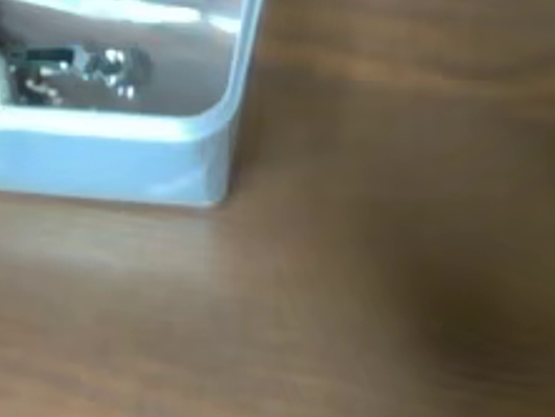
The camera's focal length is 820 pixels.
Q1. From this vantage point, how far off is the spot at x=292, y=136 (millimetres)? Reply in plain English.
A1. The spot at x=292, y=136 is at a depth of 396 mm.

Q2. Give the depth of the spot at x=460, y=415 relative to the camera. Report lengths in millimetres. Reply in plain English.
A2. From where the picture was taken, the spot at x=460, y=415 is about 342 mm away.

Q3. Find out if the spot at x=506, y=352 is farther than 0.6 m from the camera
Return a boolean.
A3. false

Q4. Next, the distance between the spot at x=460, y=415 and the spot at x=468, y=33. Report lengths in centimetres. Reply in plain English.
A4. A straight line from the spot at x=460, y=415 to the spot at x=468, y=33 would be 19.3 cm long.

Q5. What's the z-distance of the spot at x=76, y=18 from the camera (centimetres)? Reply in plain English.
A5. The depth of the spot at x=76, y=18 is 42.1 cm.

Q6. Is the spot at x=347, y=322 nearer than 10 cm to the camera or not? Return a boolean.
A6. false

